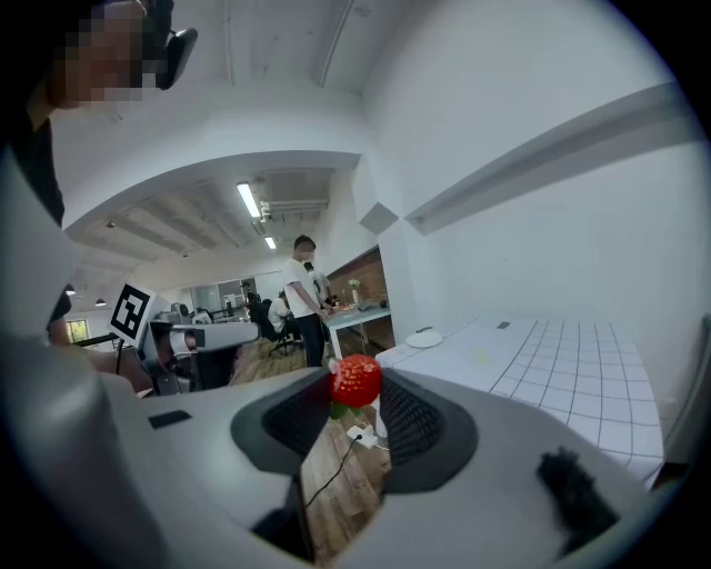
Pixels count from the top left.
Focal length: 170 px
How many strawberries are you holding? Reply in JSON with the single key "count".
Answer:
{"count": 1}
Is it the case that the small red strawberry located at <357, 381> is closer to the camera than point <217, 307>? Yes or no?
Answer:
Yes.
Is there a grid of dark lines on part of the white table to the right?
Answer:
Yes, part of the white table is marked with a grid of dark lines.
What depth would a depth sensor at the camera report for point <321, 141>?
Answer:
Approximately 1.124 m.
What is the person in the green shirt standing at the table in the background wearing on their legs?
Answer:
Dark trousers, but the shirt is white, not green.
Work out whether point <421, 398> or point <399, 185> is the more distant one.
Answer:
Point <399, 185>.
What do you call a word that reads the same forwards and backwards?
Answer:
A palindrome.
